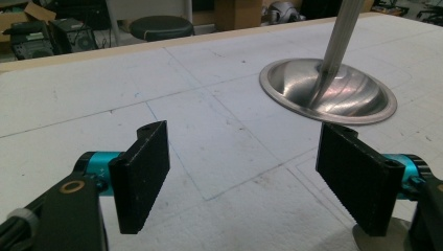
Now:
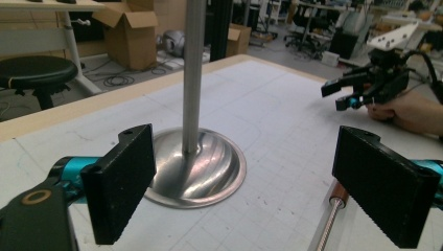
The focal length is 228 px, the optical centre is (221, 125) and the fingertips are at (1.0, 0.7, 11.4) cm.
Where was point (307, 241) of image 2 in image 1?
out of view
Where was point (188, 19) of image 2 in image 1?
out of view
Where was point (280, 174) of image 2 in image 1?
out of view
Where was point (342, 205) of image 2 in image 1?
out of view
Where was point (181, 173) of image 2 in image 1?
[316, 90]
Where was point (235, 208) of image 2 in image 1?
[386, 134]
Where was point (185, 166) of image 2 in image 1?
[321, 85]
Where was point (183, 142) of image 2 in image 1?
[323, 60]
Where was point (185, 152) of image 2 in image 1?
[324, 72]
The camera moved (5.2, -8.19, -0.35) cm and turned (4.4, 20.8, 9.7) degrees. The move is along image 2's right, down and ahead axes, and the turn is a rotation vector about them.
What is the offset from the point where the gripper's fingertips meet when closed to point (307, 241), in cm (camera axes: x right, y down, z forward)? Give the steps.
Match in image 1: out of view, so can't triangulate
Depth by eye ~ 22.0 cm
Right of the camera = (x - centre x) * depth / focal length = (307 - 221) * 22.0 / 228 = 8.3 cm
Down from the camera = (y - centre y) * depth / focal length = (241 - 125) * 22.0 / 228 = 11.2 cm
From the fingertips = (right, down, depth) - fingertips = (8.3, 11.2, 22.0) - (1.0, 0.7, 11.4) = (7.3, 10.5, 10.6) cm
Between the fingers? no
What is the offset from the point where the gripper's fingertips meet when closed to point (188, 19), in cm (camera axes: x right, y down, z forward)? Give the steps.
Match in image 1: out of view, so can't triangulate
Depth by eye ~ 19.7 cm
Right of the camera = (x - centre x) * depth / focal length = (188 - 221) * 19.7 / 228 = -2.9 cm
Down from the camera = (y - centre y) * depth / focal length = (19 - 125) * 19.7 / 228 = -9.2 cm
From the fingertips = (right, down, depth) - fingertips = (-2.9, -9.2, 19.7) - (1.0, 0.7, 11.4) = (-3.9, -9.9, 8.3) cm
Between the fingers? no
